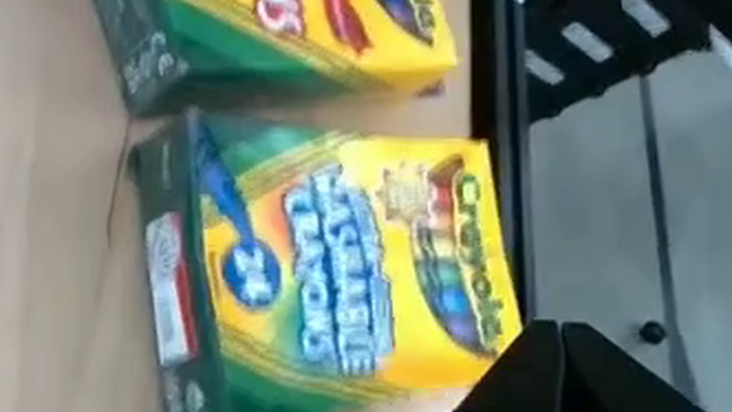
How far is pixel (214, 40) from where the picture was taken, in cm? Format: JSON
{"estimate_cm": 17.2}
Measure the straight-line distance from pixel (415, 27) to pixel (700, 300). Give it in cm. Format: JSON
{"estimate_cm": 222.8}
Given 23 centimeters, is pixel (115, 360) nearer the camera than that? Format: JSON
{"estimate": true}
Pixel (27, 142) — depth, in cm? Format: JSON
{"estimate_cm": 16.8}
